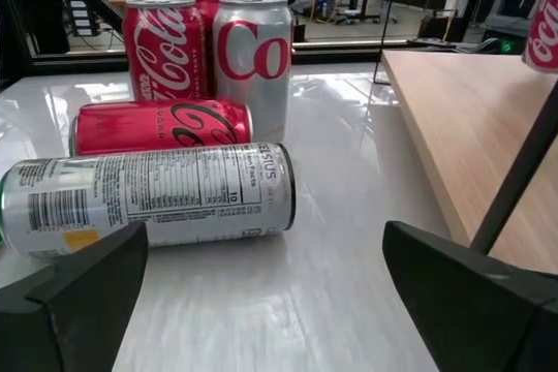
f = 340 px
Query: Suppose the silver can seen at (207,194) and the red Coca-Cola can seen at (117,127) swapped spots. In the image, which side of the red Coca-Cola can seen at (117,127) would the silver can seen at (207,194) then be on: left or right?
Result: left
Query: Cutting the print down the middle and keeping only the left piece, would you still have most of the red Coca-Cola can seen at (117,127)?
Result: yes
